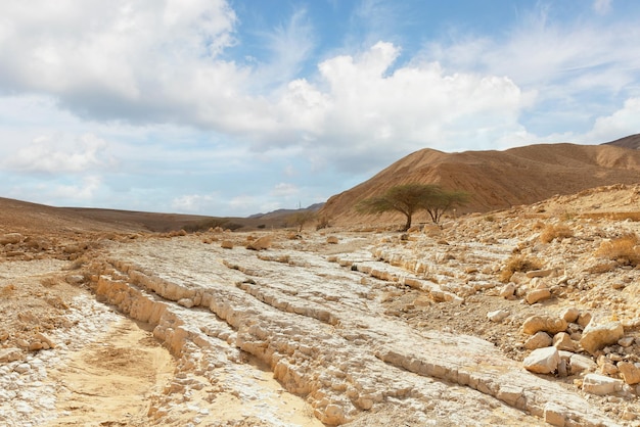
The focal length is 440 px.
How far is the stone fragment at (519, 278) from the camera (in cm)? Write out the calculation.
Edge pixels: (509, 277), (528, 281)
Real size ≈ 36.2 cm
Size in the image = √((528 - 509)² + (281 - 277)²) = 19 px
Distance from the camera = focal length × real size / size in the image = 440 × 36.2 / 19 = 838.3 cm
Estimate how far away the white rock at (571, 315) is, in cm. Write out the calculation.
Edge pixels: (560, 314), (579, 314)
Real size ≈ 25.8 cm
Size in the image = 579 - 560 = 19 px
Distance from the camera = focal length × real size / size in the image = 440 × 25.8 / 19 = 597.5 cm
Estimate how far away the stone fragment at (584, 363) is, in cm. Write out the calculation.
Edge pixels: (569, 364), (596, 364)
Real size ≈ 31.0 cm
Size in the image = 596 - 569 = 27 px
Distance from the camera = focal length × real size / size in the image = 440 × 31.0 / 27 = 505.2 cm
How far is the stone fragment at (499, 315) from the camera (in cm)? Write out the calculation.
Edge pixels: (486, 316), (509, 314)
Real size ≈ 36.7 cm
Size in the image = √((509 - 486)² + (316 - 314)²) = 23 px
Distance from the camera = focal length × real size / size in the image = 440 × 36.7 / 23 = 702.1 cm
